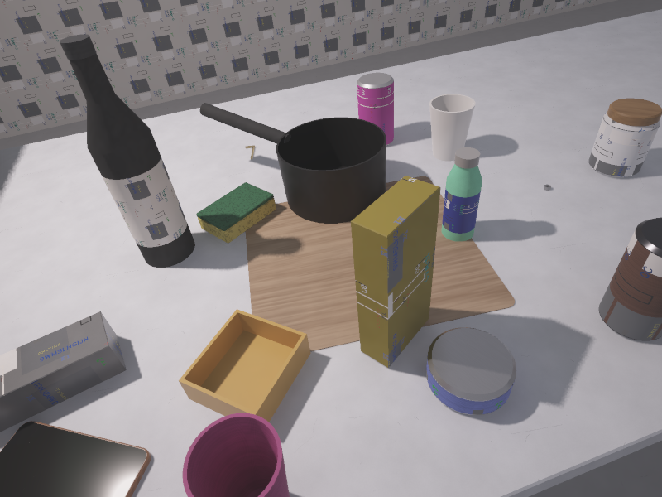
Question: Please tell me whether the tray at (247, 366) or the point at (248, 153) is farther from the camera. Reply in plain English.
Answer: Between the point at (248, 153) and the tray at (247, 366), the one that lies farther from the camera is the point at (248, 153).

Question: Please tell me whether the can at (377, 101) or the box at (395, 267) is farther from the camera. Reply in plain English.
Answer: Between the box at (395, 267) and the can at (377, 101), the one that lies farther from the camera is the can.

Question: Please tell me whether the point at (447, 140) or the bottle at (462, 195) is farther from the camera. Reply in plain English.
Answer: Between the bottle at (462, 195) and the point at (447, 140), the one that lies farther from the camera is the point at (447, 140).

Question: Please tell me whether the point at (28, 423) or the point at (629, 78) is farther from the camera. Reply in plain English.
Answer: Between the point at (629, 78) and the point at (28, 423), the one that lies farther from the camera is the point at (629, 78).

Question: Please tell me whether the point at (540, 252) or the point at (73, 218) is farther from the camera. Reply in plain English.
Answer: Between the point at (73, 218) and the point at (540, 252), the one that lies farther from the camera is the point at (73, 218).

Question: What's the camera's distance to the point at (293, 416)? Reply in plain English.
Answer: The point at (293, 416) has a depth from the camera of 0.440 m.

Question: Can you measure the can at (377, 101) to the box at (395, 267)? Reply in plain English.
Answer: Measured in 3D, the distance from the can at (377, 101) to the box at (395, 267) is 0.476 m.

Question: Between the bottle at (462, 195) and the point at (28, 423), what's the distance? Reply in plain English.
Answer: distance from the bottle at (462, 195) to the point at (28, 423) is roughly 0.556 m

